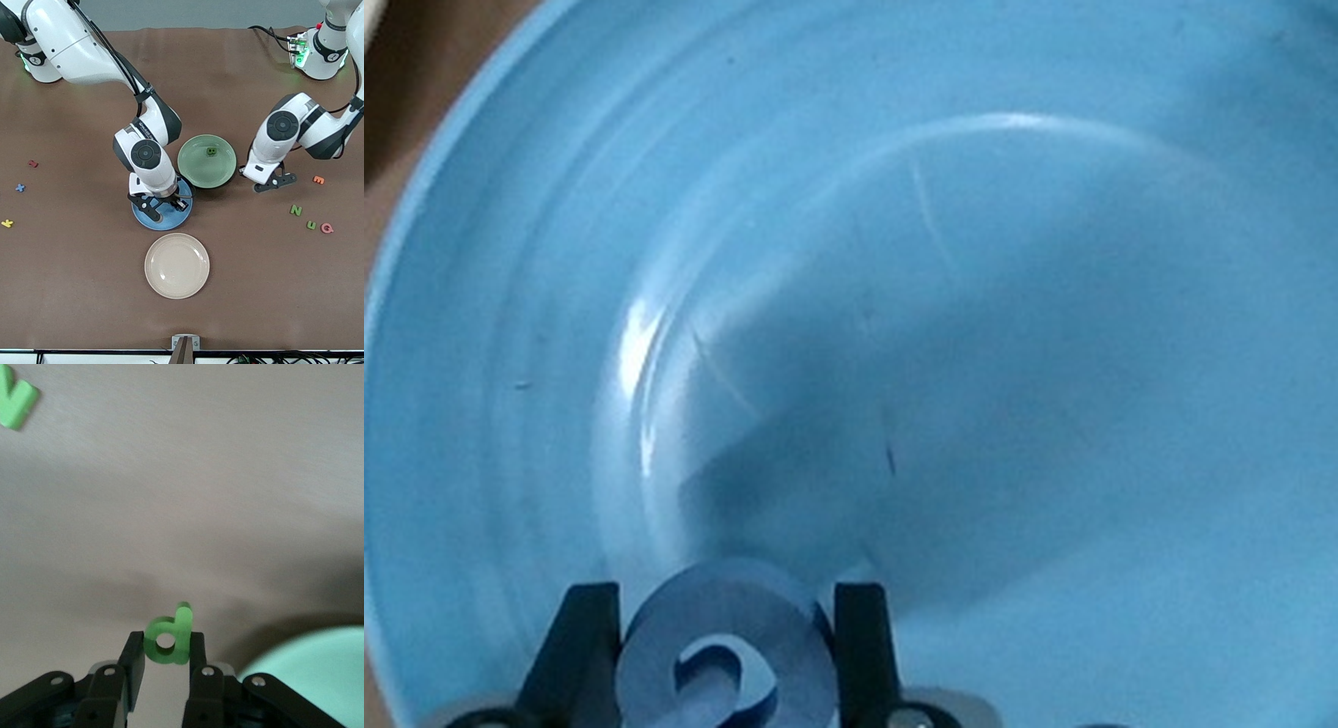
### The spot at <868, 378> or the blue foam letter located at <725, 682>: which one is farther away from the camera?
The spot at <868, 378>

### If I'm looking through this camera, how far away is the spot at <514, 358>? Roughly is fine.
168 millimetres

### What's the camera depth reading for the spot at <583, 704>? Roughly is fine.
134 millimetres

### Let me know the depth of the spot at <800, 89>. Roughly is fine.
156 millimetres

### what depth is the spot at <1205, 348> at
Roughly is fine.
164 millimetres

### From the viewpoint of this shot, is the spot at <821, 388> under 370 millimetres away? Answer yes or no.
Yes

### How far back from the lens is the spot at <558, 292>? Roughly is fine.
166 millimetres

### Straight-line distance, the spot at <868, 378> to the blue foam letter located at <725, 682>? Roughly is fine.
50 millimetres

